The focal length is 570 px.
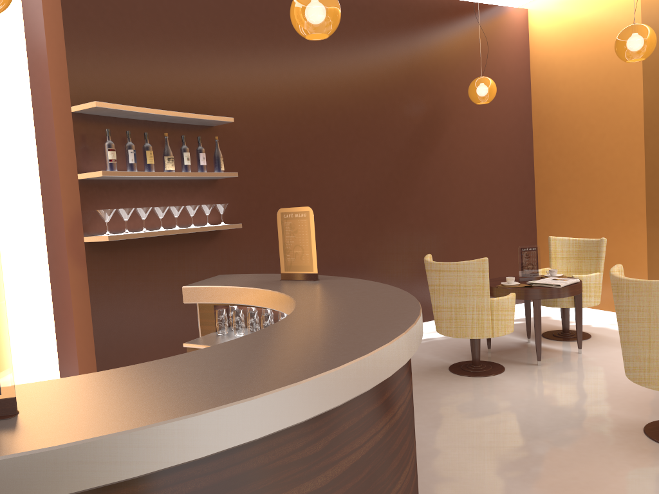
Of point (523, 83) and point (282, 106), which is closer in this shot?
point (282, 106)

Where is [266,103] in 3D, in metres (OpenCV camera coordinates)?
(-0.58, -1.32, 5.24)

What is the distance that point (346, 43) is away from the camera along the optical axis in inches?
231

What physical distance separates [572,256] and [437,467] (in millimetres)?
3709

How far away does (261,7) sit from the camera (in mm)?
5195

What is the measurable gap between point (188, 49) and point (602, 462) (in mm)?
4123

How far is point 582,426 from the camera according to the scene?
11.9ft

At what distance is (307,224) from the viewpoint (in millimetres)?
3179

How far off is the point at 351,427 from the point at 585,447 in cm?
237

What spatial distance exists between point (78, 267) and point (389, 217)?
3369mm

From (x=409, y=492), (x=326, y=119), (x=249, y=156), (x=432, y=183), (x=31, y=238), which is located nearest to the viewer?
(x=409, y=492)

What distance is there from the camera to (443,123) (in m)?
6.61

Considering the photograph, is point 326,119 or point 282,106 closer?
point 282,106

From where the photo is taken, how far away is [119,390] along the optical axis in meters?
1.38

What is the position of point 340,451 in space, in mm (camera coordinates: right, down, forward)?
(30, 555, 1544)

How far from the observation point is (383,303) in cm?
233

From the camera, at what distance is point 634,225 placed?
6.11 m

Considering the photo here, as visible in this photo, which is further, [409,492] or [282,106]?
[282,106]

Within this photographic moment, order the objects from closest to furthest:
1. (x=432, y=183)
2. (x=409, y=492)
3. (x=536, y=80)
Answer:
(x=409, y=492), (x=432, y=183), (x=536, y=80)

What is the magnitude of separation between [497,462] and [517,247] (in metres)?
4.42

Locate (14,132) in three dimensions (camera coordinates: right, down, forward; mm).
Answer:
(-2341, -854, 4240)

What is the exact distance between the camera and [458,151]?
6738mm

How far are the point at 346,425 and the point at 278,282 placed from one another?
1.72 m
